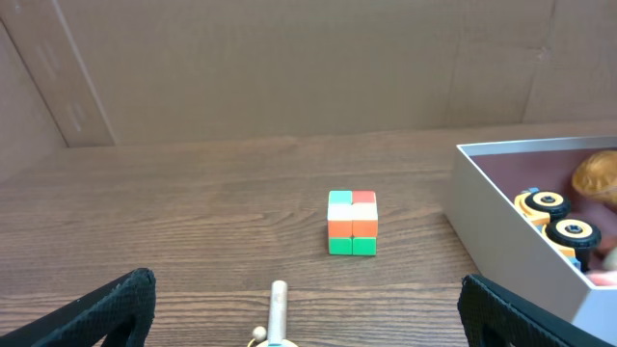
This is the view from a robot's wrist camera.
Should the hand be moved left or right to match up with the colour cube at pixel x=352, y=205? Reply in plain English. Right, as far as I can tell.
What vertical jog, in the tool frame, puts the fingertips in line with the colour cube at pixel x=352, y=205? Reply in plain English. It's 9.8 cm down in the gripper's frame.
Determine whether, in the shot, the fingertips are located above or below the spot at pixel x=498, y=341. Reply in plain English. The fingertips appear above the spot at pixel x=498, y=341 in the shot.
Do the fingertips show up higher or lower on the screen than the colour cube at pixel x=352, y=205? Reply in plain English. The fingertips are lower in the image.
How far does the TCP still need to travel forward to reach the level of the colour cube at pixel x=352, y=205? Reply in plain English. 20.3 cm or so.
